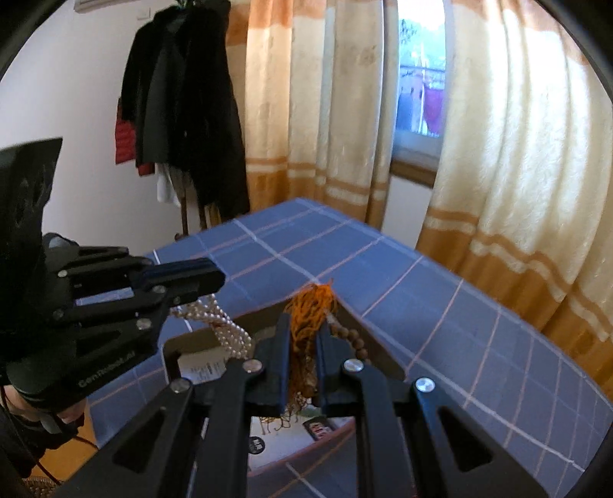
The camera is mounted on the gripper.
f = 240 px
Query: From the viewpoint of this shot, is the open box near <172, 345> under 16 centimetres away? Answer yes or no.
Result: no
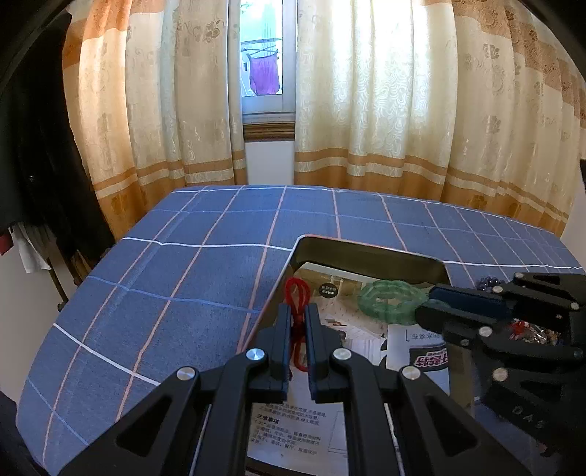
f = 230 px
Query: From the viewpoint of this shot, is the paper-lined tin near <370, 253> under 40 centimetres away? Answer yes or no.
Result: yes
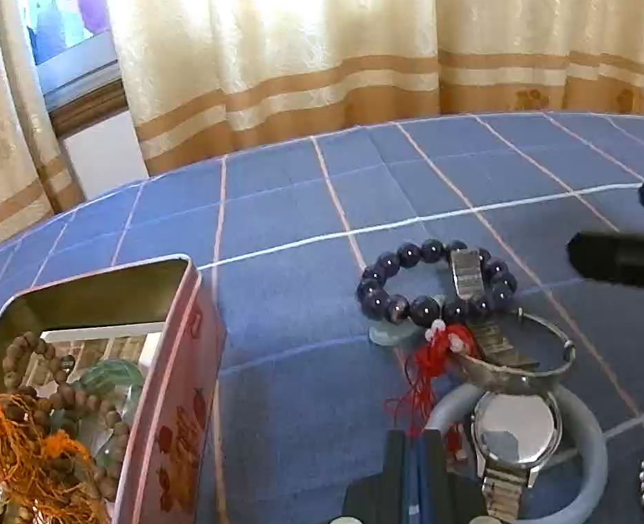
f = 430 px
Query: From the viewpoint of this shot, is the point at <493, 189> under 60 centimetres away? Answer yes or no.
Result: yes
